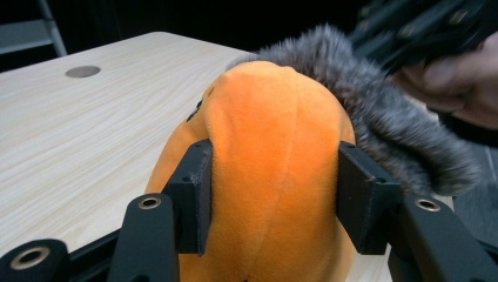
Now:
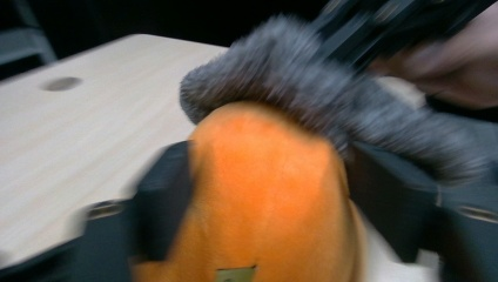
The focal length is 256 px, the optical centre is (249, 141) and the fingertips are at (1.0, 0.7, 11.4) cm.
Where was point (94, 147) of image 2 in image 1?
[114, 132]
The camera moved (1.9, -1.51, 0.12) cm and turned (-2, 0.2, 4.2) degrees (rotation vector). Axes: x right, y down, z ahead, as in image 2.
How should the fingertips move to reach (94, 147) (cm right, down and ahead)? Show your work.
In image 1: (114, 132)
Lens distortion: small
With the camera's turn undone = (114, 132) rotated by (2, -0.2, -4.2) degrees = (112, 133)
Parallax in x = 112 − 94 = 18 px
Pixels from centre = 112 − 249 = -137 px
Depth = (focal length × move right − pixels from centre × move ahead) ÷ parallax = (256 × 1.9 − (-137) × 0.12) ÷ 18 = (486.4 − (-16.44)) ÷ 18 = 502.84 ÷ 18 = 27.9 cm
Right of the camera = (x − centre x) × depth ÷ focal length = (94 − 249) × 27.9 ÷ 256 = -16.9 cm
Down from the camera = (y − centre y) × depth ÷ focal length = (147 − 141) × 27.9 ÷ 256 = 0.7 cm
From the fingertips = (right, down, depth) − fingertips = (-16.9, 0.7, 27.9) − (1.0, 0.7, 11.4) = (-17.9, 0.0, 16.5) cm
Would closing now pinch that exact spot? no
